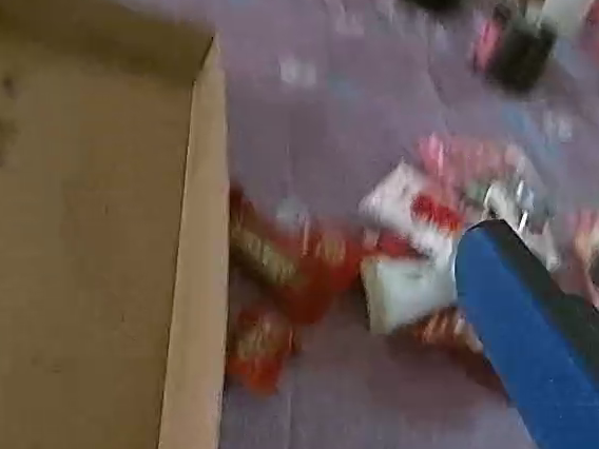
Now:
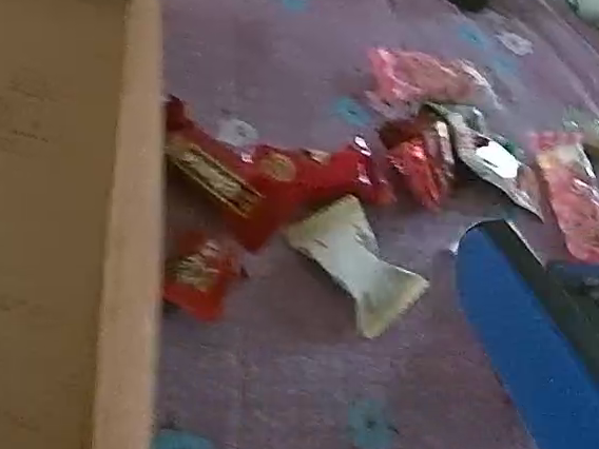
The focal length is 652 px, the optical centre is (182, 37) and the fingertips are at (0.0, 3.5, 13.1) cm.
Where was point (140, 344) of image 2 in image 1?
[203, 400]
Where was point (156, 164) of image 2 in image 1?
[222, 235]
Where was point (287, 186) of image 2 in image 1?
[337, 266]
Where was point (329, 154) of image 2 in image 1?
[378, 236]
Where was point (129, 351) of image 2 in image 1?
[191, 407]
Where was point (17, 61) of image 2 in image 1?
[87, 140]
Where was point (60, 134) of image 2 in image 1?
[128, 210]
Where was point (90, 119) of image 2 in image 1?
[156, 197]
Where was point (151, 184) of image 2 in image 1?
[217, 253]
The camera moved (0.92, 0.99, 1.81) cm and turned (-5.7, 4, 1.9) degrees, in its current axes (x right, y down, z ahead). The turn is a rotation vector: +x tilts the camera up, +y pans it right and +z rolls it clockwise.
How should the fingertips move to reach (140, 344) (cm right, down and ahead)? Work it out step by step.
In image 1: (203, 400)
Lens distortion: too large to triangulate
Depth by eye: about 16.7 cm
Right of the camera: about -1.2 cm
Down from the camera: about 8.5 cm
From the fingertips = (right, down, depth) - fingertips = (-1.2, 8.5, 16.7) - (0.0, 3.5, 13.1) = (-1.2, 5.0, 3.6) cm
Is that point where the fingertips would close? no
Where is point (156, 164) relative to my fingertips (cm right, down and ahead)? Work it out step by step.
In image 1: (222, 235)
Lens distortion: too large to triangulate
Depth by eye: about 21.9 cm
Right of the camera = (x - centre x) * depth / focal length = (156 - 182) * 21.9 / 652 = -0.9 cm
Down from the camera = (y - centre y) * depth / focal length = (164 - 37) * 21.9 / 652 = 4.3 cm
From the fingertips = (right, down, depth) - fingertips = (-0.9, 4.3, 21.9) - (0.0, 3.5, 13.1) = (-0.9, 0.8, 8.8) cm
Is that point where the fingertips would close? no
